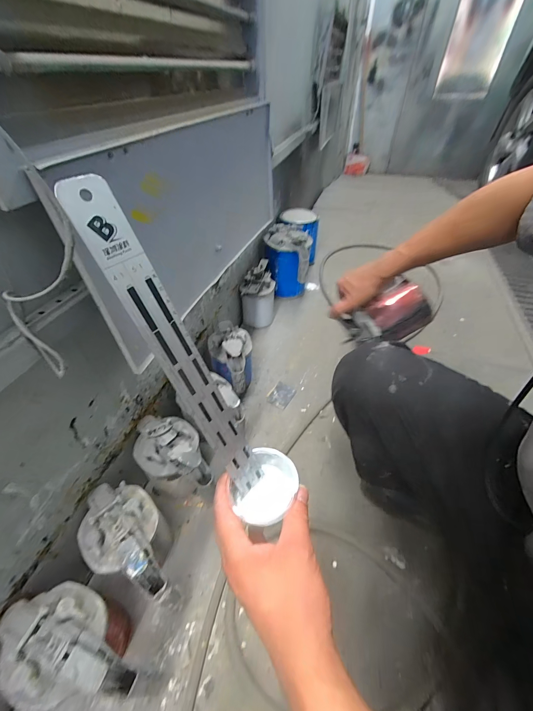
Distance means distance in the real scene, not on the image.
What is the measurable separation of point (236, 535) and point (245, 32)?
74.0 cm

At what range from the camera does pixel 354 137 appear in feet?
5.758

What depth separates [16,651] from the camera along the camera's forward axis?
1.098 feet

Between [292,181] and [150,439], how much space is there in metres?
1.102

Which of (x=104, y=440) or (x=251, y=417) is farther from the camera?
(x=251, y=417)

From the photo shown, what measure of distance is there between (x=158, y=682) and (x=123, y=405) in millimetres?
382

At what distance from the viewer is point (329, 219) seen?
4.701 feet

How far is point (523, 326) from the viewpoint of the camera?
3.082 feet

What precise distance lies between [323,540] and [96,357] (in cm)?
49.7

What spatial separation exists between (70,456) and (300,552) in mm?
361

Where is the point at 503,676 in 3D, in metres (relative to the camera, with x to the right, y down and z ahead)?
(0.222, 0.301, 0.274)

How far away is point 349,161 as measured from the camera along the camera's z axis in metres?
1.956

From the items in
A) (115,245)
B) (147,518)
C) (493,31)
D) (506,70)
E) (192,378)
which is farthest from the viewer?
(506,70)

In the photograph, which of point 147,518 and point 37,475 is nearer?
point 37,475

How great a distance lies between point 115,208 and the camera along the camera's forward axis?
0.623ft

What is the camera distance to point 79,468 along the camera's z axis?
17.31 inches

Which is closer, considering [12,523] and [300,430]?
[12,523]

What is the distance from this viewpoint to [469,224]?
40.0cm

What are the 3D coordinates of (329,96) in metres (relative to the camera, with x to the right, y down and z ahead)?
(0.243, -0.997, 1.128)

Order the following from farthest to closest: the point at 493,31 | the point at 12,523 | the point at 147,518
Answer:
the point at 493,31 → the point at 147,518 → the point at 12,523

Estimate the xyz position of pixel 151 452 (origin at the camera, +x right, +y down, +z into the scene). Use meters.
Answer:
(-0.199, 0.169, 0.509)

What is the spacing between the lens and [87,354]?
0.413 meters

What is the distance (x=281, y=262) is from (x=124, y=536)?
819mm
